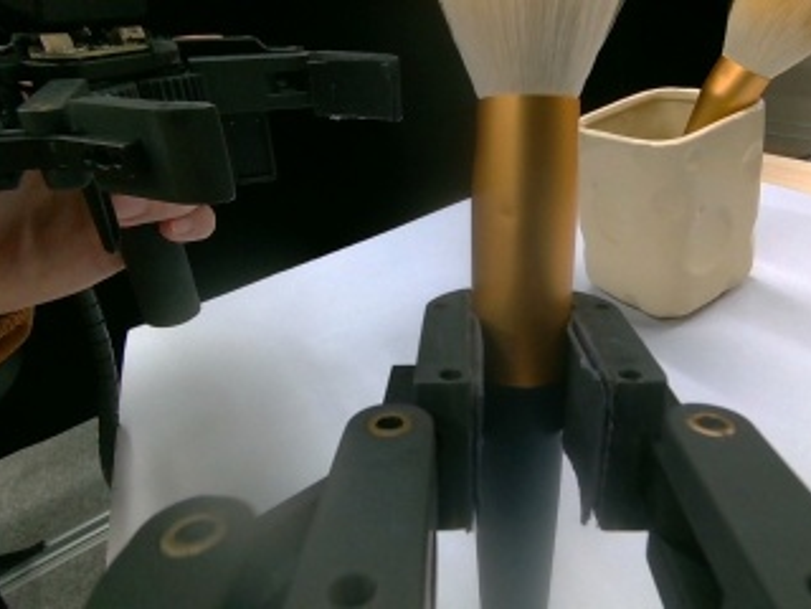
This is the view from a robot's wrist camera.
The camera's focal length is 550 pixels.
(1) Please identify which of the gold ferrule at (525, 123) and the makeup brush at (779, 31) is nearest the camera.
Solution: The nearer one is the gold ferrule.
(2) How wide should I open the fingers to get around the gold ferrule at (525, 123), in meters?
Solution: Looks like 0.014 m.
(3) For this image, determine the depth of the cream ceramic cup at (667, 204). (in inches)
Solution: Looks like 10.8 in.
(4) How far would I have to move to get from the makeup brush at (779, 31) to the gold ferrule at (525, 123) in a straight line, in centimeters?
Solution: Approximately 24.5 cm.
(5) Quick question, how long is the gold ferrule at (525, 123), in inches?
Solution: Probably 1.5 in.
